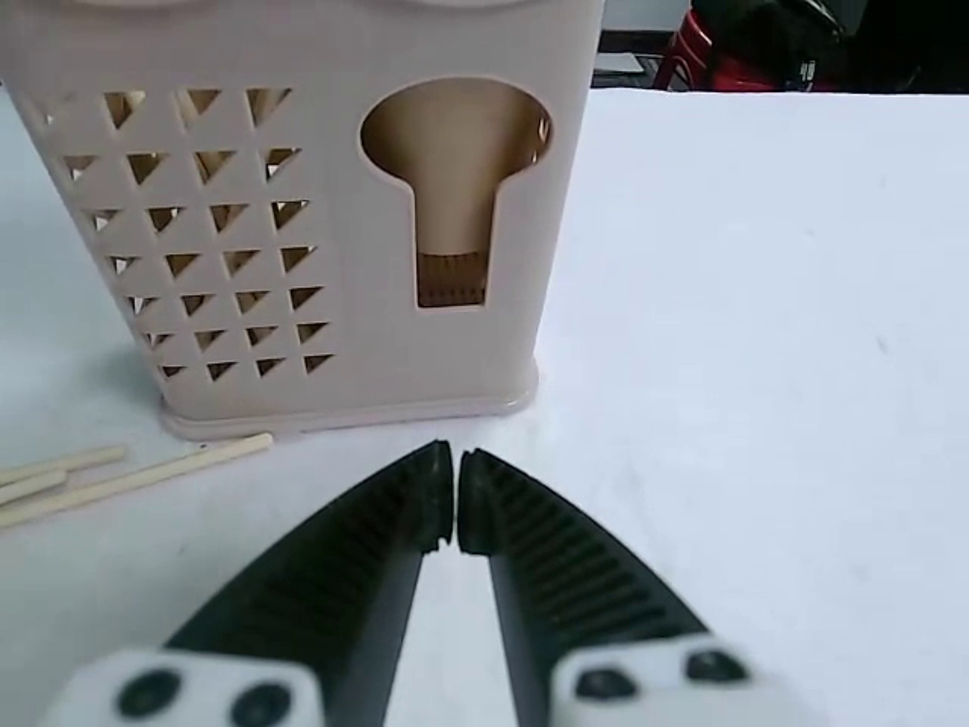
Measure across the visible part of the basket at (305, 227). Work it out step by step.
Physical size: about 13.0 cm
Opposite edges: (73, 220), (560, 220)
Apparent size = 560 - 73 = 487 px
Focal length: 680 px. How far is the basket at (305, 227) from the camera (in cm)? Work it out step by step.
Distance = focal length * physical size / apparent size = 680 * 13.0 / 487 = 18.2 cm
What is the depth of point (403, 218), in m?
0.19
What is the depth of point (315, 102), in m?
0.16
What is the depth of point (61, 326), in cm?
27.8
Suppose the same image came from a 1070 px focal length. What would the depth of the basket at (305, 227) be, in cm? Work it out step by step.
Distance = focal length * physical size / apparent size = 1070 * 13.0 / 487 = 28.6 cm
